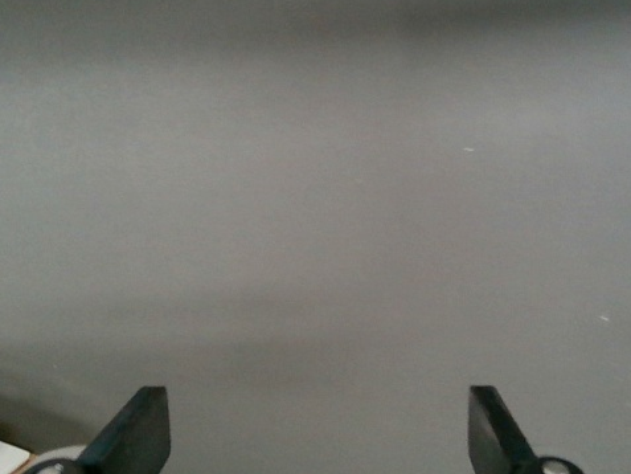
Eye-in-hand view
Prompt: What is the distance between the camera and the surface at <135, 462>? (in inches) Number only.
Response: 5.2

Prompt: For the log: distance between the surface at <40, 265> and the surface at <434, 5>? (in inches) Number only.
Response: 21.2

Prompt: Out of the surface at <140, 322> and the surface at <434, 5>, which is closer in?
Response: surface at <434, 5>

Prompt: The surface at <193, 126> is how far from the camera? (in inches) Number only.
Response: 22.4

Prompt: What distance is the surface at <303, 310> from the camera at? (in inches) Number only.
Response: 23.0

